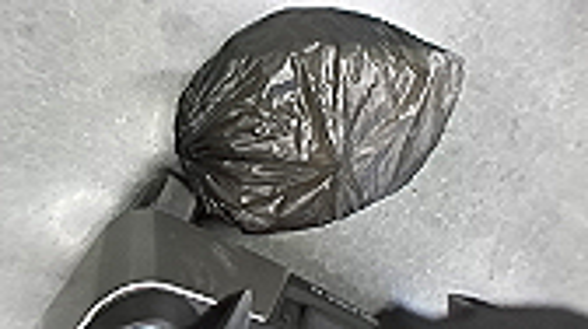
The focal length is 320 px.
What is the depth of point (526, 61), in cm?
70.1
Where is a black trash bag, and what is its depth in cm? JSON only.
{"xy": [316, 103], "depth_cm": 34.8}
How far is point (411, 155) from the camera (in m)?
0.423
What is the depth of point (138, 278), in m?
0.270
